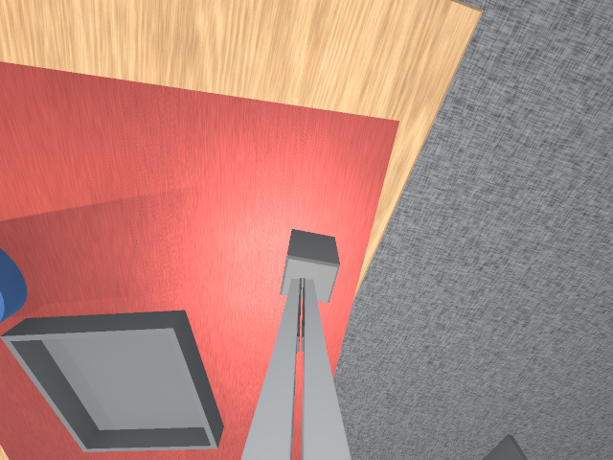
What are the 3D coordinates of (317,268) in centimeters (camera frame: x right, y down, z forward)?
(0.6, 2.2, 14.9)

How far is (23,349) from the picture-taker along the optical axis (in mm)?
214

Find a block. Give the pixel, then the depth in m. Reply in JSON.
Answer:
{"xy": [311, 263], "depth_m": 0.147}

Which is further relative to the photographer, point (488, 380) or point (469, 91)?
point (488, 380)

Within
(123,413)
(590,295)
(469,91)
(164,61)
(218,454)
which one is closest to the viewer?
(164,61)

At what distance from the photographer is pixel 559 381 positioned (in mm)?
1363

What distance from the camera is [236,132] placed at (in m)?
0.159

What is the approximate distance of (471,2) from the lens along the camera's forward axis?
0.749m

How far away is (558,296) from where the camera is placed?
1149 mm

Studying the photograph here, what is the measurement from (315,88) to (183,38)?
0.250ft

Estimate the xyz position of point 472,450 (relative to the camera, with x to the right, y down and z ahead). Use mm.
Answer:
(1047, 1390, 1622)

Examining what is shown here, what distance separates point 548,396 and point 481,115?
1.584 meters

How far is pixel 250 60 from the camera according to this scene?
14.4 centimetres

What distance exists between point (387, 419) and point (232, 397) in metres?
1.666

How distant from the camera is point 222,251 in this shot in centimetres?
19.2

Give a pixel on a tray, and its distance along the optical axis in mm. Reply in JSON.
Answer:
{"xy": [122, 379], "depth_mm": 246}

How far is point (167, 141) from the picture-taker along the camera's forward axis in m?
0.162

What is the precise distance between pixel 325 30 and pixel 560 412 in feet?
7.411

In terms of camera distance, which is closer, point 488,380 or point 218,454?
point 218,454
